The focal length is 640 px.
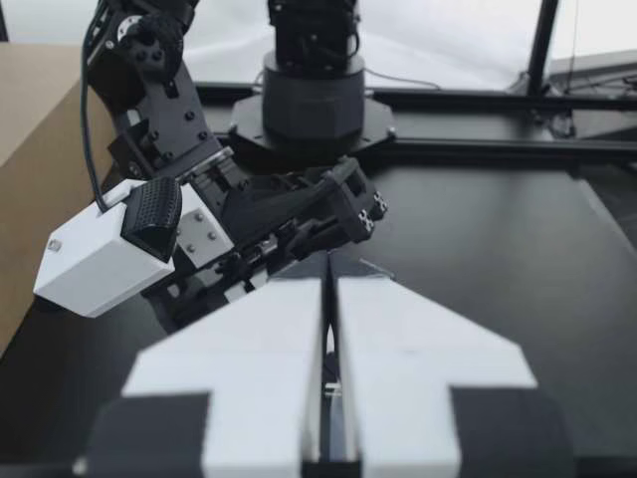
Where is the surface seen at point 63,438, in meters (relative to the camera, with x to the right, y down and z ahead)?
(-0.178, 0.132, 0.411)

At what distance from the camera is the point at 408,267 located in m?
0.574

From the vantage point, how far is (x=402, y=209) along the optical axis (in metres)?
0.657

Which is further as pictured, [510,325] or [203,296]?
[510,325]

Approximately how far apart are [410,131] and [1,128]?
48.2cm

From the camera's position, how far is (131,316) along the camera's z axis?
20.03 inches

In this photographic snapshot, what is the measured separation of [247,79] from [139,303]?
0.527 m

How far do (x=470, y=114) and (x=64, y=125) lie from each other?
529mm

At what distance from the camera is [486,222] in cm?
64.1

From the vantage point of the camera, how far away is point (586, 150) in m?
0.757

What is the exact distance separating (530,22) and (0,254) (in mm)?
768

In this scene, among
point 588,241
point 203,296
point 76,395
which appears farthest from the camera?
point 588,241

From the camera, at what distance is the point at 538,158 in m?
0.763

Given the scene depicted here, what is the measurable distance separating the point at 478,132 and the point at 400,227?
0.262m

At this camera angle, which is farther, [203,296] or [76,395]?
[76,395]

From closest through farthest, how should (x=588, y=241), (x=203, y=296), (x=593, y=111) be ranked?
(x=203, y=296), (x=588, y=241), (x=593, y=111)

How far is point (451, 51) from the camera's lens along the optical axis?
997 mm

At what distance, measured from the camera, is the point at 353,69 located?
0.713 metres

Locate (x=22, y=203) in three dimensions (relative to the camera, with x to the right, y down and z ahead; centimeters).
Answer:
(-24.4, -2.5, 49.0)

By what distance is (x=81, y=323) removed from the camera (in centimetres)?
50.0

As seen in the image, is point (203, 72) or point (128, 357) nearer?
point (128, 357)

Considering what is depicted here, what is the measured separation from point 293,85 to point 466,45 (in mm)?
389

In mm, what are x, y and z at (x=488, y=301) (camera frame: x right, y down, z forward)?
(127, 56, 539)
